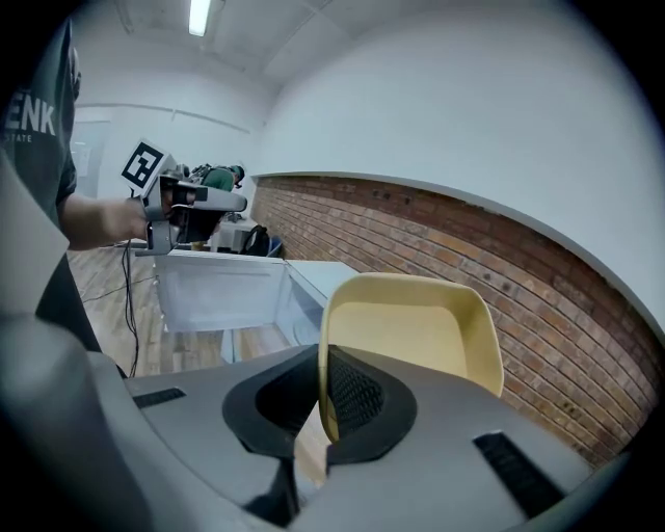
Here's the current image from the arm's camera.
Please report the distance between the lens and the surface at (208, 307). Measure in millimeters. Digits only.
387
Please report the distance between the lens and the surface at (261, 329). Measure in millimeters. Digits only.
507
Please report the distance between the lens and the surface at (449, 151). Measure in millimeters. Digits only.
428
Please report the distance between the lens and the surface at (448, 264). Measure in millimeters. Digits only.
570
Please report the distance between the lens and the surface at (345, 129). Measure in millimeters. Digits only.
792
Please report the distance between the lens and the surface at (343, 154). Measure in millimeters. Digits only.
806
